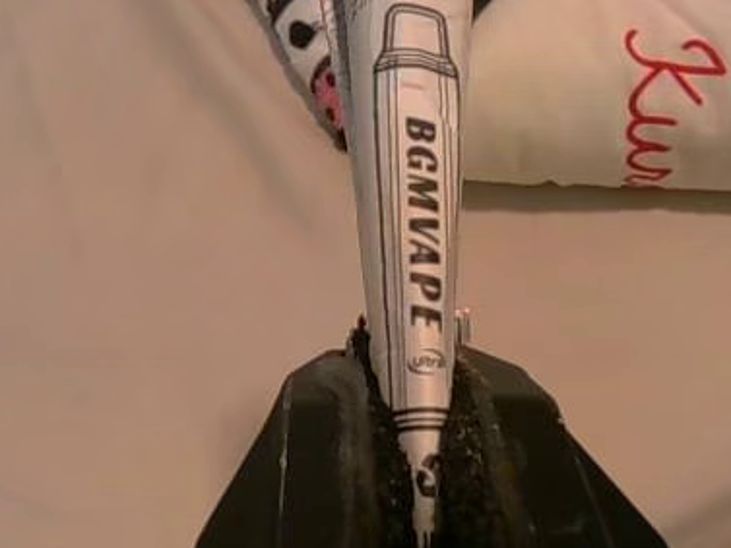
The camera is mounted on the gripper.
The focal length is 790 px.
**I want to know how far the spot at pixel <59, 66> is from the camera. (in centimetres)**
55.4

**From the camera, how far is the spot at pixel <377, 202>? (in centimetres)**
8.9

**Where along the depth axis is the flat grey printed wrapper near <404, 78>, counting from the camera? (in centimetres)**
9.6

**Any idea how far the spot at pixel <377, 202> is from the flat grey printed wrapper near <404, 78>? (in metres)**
0.017

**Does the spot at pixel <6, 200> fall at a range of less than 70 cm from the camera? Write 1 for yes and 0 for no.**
1

